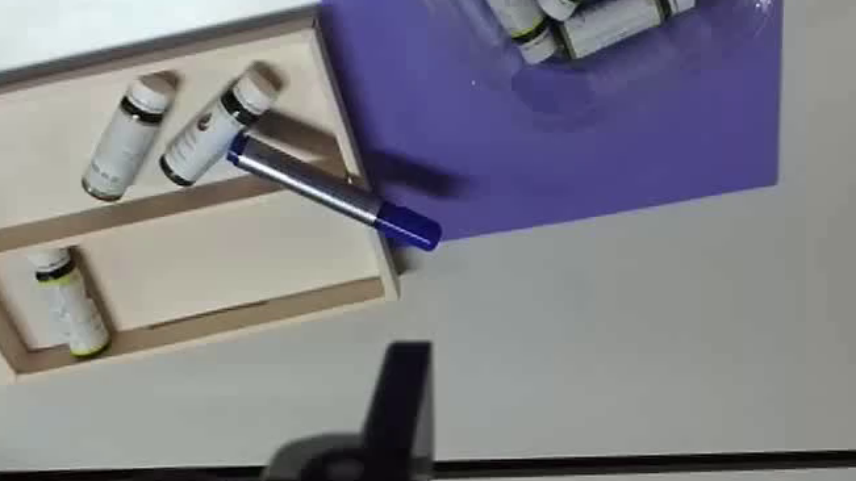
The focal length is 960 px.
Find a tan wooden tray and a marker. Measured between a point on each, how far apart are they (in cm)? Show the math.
Tan wooden tray: pixel (216, 260), depth ~ 61.0 cm
Marker: pixel (403, 225), depth ~ 56.0 cm
Difference in the image plane ~ 12.6 cm
Depth difference = 61.0 - 56.0 = 5.0 cm
Straight-line distance = sqrt(difference in the image plane**2 + depth difference**2) = sqrt(12.6**2 + 5.0**2) = 13.6 cm
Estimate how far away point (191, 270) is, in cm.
61.2
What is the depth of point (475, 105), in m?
0.575
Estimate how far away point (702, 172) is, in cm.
61.6
